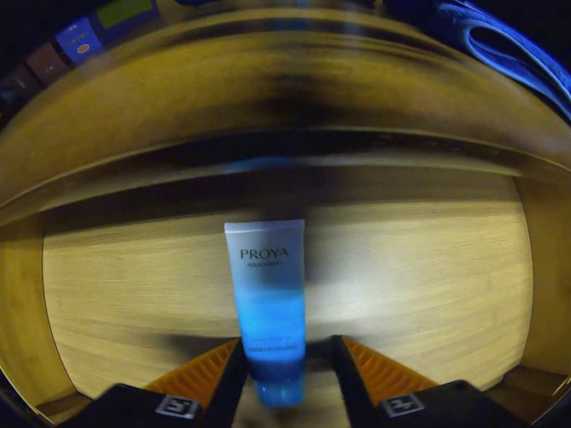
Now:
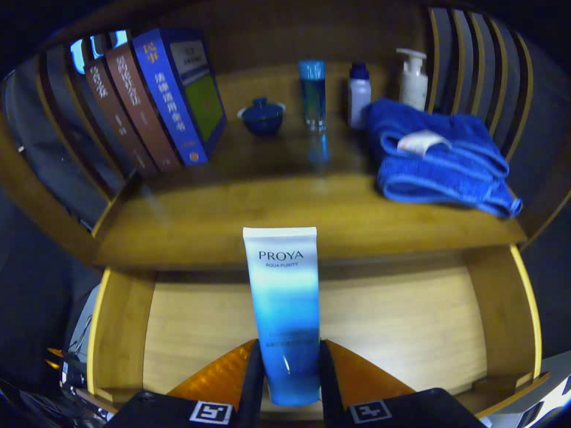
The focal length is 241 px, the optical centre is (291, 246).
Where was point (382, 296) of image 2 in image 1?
[412, 241]
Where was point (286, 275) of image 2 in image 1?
moved
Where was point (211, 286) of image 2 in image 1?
[100, 232]
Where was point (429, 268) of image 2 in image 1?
[480, 196]
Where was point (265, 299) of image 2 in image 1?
moved
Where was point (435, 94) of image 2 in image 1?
out of view
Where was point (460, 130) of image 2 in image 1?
out of view
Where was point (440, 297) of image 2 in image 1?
[494, 249]
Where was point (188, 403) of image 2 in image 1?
on the gripper
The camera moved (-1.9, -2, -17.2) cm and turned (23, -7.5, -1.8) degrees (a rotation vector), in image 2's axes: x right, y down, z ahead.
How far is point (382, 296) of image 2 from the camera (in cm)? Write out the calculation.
Same point in image 1: (412, 241)
Lens distortion: too large to triangulate
Depth ≈ 30.3 cm
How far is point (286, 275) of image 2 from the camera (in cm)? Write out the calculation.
Same point in image 1: it moved, so can't triangulate
Depth ≈ 11.7 cm
